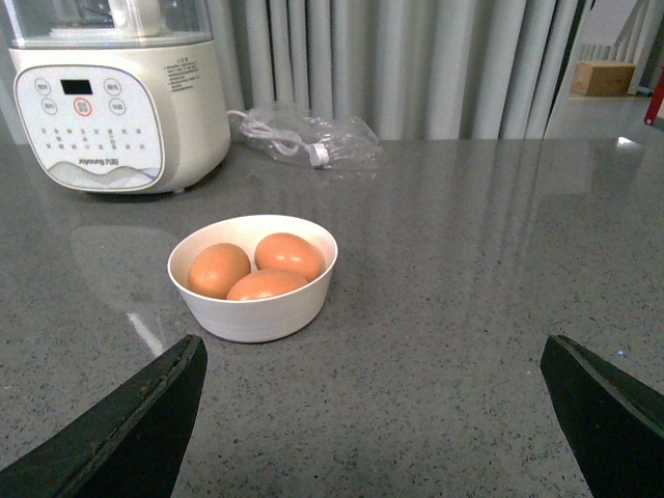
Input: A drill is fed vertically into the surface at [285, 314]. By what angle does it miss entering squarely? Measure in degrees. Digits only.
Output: 76
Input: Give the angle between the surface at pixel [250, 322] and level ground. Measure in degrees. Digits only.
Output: 75
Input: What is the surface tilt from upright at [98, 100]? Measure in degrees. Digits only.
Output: 3
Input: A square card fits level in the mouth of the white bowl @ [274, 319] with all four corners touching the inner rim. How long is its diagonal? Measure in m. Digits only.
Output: 0.108
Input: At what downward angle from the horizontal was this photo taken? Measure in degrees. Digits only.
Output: 30
